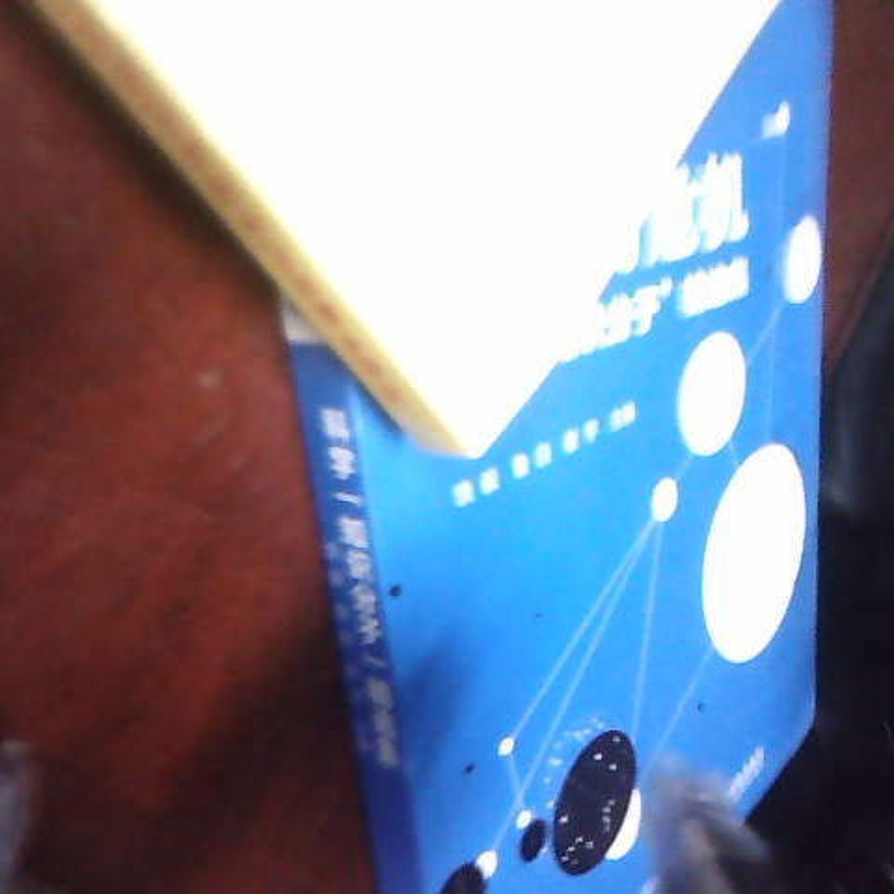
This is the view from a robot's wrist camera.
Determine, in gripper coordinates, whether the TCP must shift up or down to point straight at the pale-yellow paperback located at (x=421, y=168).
up
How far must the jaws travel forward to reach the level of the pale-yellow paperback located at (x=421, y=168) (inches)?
1.7
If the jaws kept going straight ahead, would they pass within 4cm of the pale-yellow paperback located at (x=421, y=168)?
Nope.
